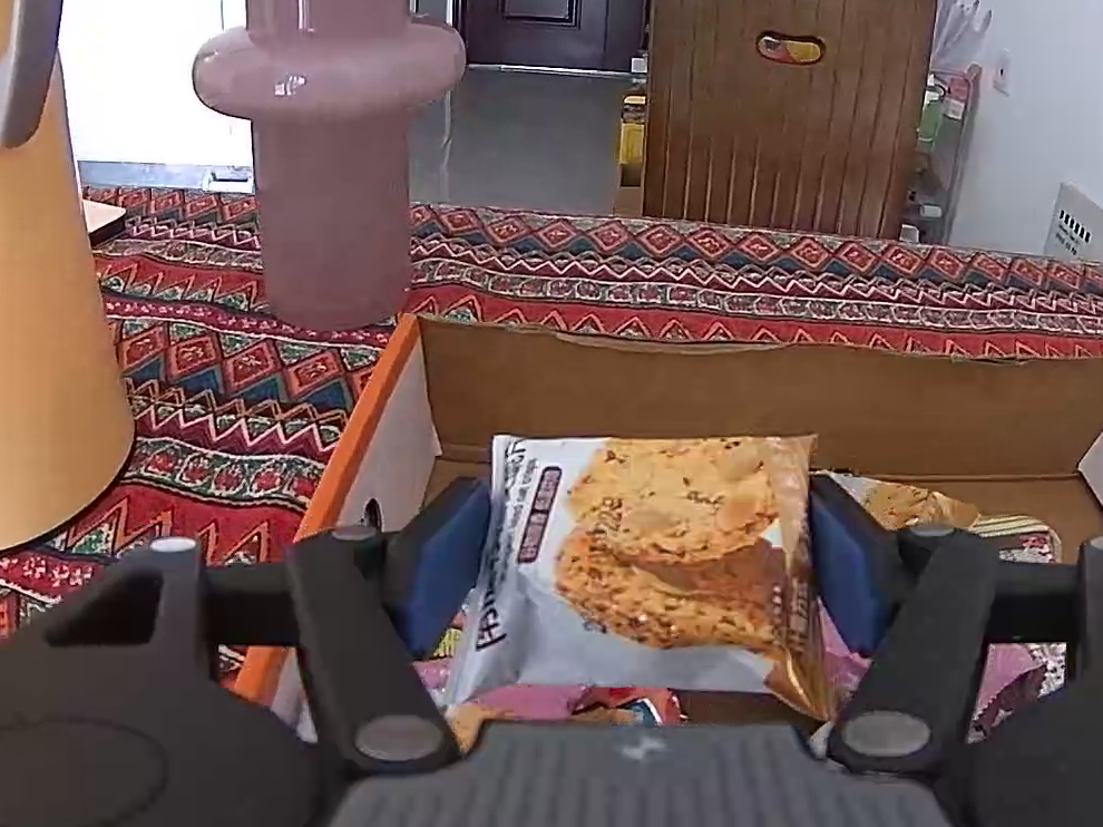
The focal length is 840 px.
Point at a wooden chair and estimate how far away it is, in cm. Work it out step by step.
Pixel: (786, 97)
Opposite edges: (647, 85), (919, 113)
Size in pixels = √((919 - 647)² + (113 - 85)²) = 273 px
Real size ≈ 37.5 cm
Distance = focal length × real size / size in pixels = 840 × 37.5 / 273 = 115.4 cm
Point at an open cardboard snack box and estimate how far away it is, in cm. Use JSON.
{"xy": [768, 392], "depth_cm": 32.9}
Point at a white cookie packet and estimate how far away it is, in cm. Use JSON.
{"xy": [656, 567], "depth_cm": 12.7}
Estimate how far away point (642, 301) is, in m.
0.50
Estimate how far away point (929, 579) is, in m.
0.09
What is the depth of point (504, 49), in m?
4.59
